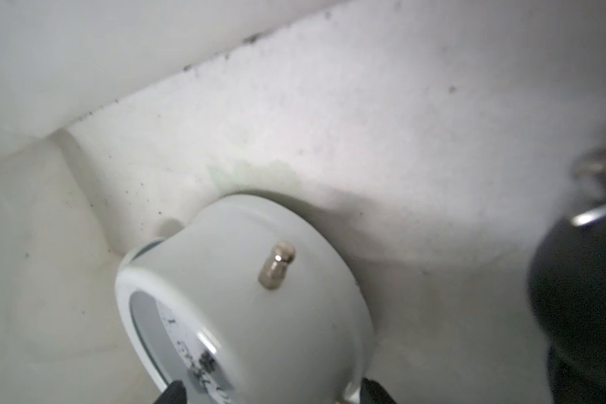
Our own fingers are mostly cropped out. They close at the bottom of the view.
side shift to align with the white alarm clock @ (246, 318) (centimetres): left: 1
